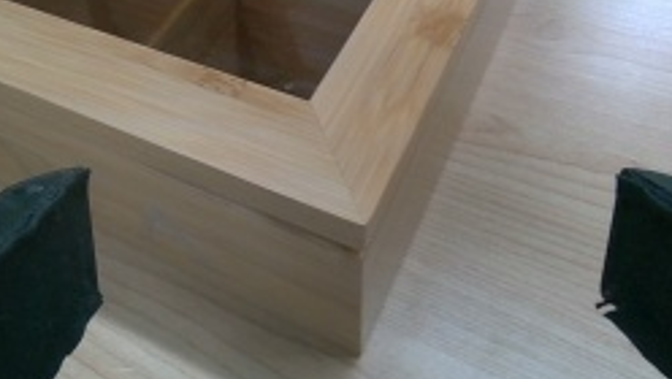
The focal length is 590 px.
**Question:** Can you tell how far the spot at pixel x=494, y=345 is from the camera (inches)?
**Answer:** About 7.5 inches.

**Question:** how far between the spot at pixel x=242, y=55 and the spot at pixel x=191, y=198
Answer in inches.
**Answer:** Roughly 3.4 inches.

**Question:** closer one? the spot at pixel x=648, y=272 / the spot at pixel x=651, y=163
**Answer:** The spot at pixel x=648, y=272, I think.

